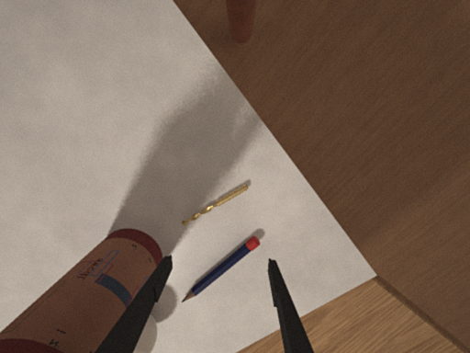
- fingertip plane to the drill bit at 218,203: 5 centimeters
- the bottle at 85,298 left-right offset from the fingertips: 7 centimeters left
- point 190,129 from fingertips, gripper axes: 3 centimeters left / 8 centimeters up / 5 centimeters forward
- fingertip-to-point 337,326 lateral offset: 11 centimeters right
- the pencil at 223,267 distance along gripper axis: 4 centimeters
